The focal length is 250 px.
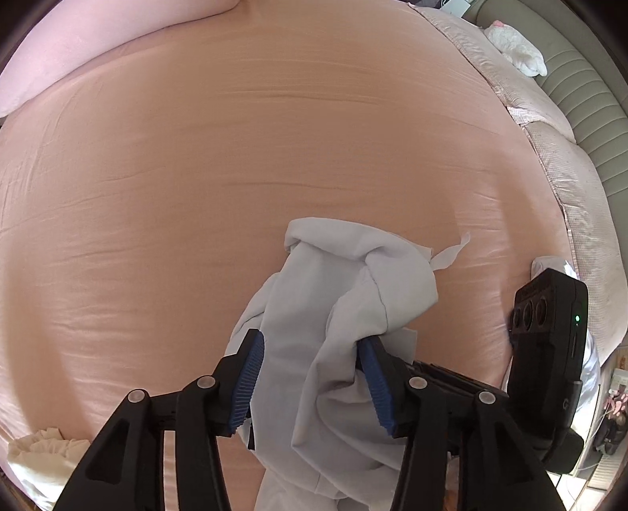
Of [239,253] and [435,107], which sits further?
[435,107]

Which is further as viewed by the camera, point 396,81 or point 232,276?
point 396,81

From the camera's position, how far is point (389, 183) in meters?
0.250

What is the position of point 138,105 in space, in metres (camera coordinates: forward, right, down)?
(0.234, -0.250, -0.222)

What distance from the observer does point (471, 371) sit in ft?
0.689

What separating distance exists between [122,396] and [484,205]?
48.6 cm

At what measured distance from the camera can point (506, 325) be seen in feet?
0.761

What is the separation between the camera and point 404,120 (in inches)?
11.23

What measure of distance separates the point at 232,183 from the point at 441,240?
8.97 inches

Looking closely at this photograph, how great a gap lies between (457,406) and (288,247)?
0.172m

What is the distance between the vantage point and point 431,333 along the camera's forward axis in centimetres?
21.4

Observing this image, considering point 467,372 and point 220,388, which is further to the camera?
point 467,372

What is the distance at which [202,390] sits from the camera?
74mm

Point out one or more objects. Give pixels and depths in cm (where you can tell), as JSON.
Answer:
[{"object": "padded grey headboard", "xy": [585, 98]}, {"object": "white garment", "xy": [334, 285], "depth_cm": 17.9}, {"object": "pale quilt", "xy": [573, 189]}, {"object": "white plush toy", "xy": [513, 49]}, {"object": "peach bed sheet", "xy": [274, 137], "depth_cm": 24.5}, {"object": "cream ruffled cloth", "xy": [39, 448]}]

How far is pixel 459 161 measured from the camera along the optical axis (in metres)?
0.285

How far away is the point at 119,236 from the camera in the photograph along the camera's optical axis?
192 millimetres

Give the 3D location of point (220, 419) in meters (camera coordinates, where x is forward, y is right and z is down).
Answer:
(0.064, -0.032, 0.055)

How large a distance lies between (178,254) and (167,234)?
0.024 m
